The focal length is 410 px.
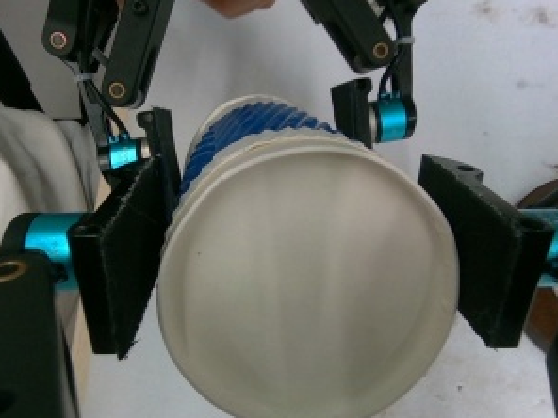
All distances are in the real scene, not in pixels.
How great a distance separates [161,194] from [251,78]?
185 millimetres

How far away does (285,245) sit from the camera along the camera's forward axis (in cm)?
7.8

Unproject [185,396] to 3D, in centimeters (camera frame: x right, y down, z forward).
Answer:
(-4.5, 9.0, 19.5)

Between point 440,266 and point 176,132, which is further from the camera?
point 176,132

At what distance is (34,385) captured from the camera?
0.05 meters

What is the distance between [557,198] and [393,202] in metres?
0.17

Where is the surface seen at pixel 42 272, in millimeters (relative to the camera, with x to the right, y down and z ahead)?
(-39, 10, 66)

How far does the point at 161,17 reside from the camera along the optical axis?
12.6cm

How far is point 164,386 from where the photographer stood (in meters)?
0.20

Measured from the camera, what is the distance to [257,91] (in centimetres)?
26.3

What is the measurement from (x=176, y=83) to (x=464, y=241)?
224mm

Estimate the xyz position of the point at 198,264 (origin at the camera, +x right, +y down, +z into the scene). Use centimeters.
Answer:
(-1.5, 1.1, 7.8)

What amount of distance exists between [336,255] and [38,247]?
5.8cm

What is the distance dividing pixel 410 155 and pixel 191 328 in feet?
0.65

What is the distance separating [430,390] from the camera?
19.8 cm

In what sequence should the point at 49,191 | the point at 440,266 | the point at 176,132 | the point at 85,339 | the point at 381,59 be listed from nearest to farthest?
the point at 440,266
the point at 381,59
the point at 85,339
the point at 176,132
the point at 49,191

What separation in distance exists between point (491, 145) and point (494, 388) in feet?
0.45

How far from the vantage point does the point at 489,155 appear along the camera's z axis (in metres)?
0.25

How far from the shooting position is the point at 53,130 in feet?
1.14

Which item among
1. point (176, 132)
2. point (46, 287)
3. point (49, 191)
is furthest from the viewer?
point (49, 191)

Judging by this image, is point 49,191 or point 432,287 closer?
point 432,287

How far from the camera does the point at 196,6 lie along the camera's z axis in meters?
0.29

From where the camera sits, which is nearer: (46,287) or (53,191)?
(46,287)
